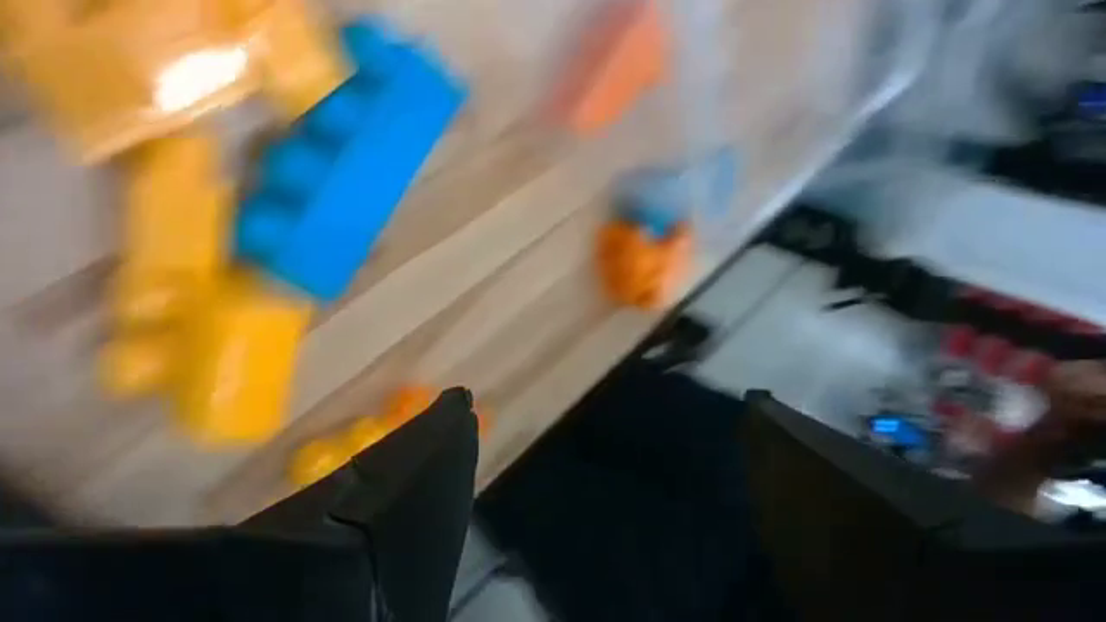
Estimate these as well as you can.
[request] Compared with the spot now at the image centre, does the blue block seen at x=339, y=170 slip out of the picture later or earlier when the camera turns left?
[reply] Later.
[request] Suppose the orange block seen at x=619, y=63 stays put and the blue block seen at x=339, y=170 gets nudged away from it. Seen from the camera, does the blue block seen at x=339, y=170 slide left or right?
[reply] Left.
